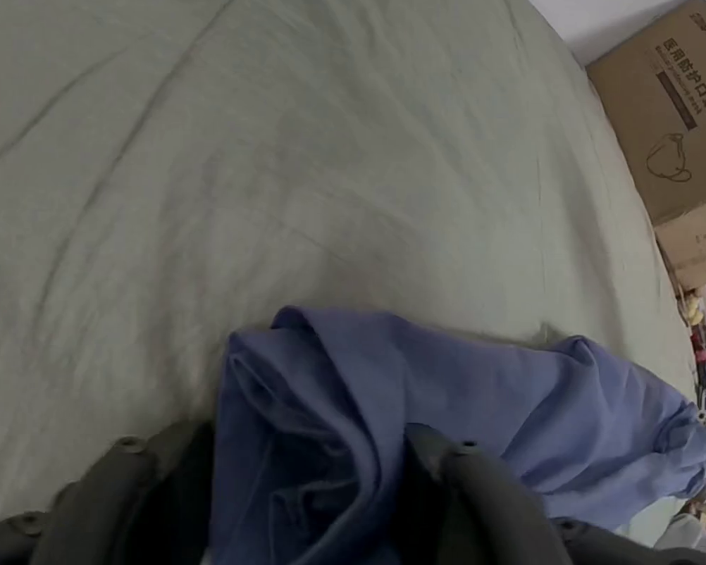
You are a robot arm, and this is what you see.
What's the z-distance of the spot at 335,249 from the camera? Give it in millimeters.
149 millimeters.
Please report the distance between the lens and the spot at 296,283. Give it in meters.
0.134 meters.
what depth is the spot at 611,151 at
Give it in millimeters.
681 millimeters.
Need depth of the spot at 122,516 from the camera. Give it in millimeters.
59 millimeters.
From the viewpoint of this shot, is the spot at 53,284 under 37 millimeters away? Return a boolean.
False
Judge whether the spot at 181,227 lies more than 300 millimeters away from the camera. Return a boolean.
False
